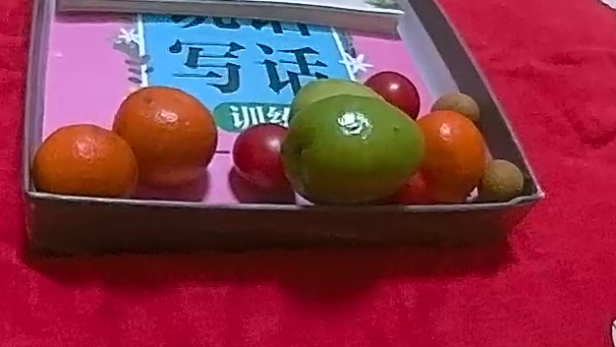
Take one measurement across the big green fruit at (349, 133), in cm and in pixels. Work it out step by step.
True size ≈ 4.1 cm
Opposite edges: (342, 94), (362, 203)
Size in pixels = √((362 − 342)² + (203 − 94)²) = 111 px
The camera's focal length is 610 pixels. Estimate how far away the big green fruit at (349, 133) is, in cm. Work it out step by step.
Distance from the camera = focal length × true size / size in pixels = 610 × 4.1 / 111 = 22.5 cm
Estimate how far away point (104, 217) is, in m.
0.211
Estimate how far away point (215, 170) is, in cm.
26.0
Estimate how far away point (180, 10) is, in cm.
31.4
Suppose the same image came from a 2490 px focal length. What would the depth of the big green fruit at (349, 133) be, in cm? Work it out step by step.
Distance from the camera = focal length × true size / size in pixels = 2490 × 4.1 / 111 = 92.0 cm
